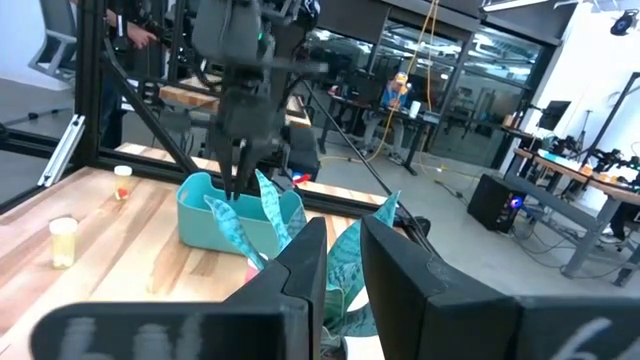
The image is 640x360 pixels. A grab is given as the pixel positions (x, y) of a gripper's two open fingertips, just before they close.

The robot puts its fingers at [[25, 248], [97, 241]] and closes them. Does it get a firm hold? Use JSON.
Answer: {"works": true}

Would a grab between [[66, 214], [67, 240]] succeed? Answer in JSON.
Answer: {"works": false, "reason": "finger_hits_object"}

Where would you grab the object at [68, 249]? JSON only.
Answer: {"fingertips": [[39, 246], [85, 242]]}

